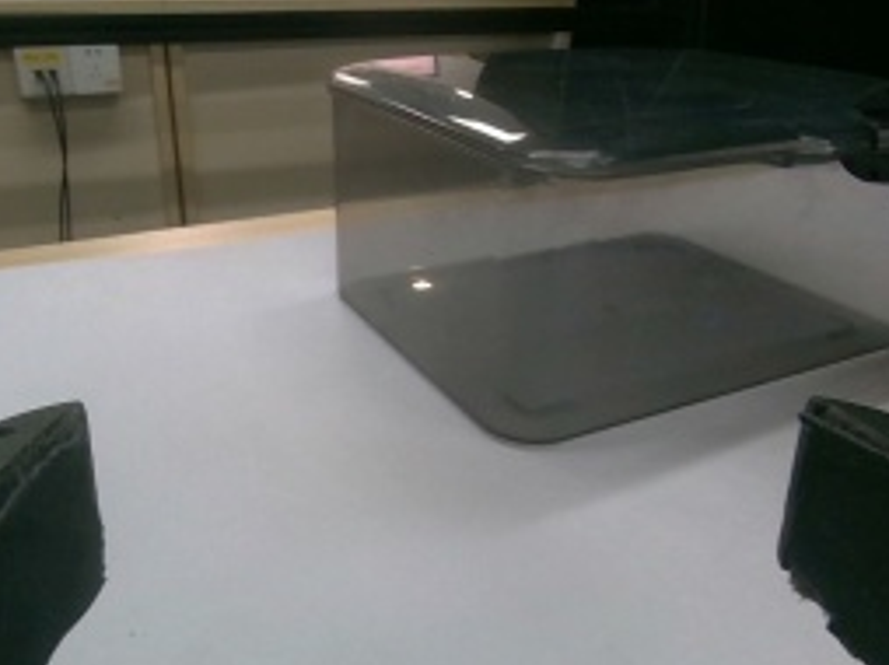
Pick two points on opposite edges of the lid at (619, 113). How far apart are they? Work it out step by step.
True span ≈ 15.8 cm
Edge pixels: (400, 113), (855, 113)
Span in pixels = 855 - 400 = 455 px
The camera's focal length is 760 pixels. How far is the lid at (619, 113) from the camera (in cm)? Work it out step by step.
Distance = focal length × true span / span in pixels = 760 × 15.8 / 455 = 26.4 cm
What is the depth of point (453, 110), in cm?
25.6
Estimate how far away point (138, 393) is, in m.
0.287
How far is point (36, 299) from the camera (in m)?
0.359
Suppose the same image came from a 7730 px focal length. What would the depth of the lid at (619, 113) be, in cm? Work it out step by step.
Distance = focal length × true span / span in pixels = 7730 × 15.8 / 455 = 268.4 cm
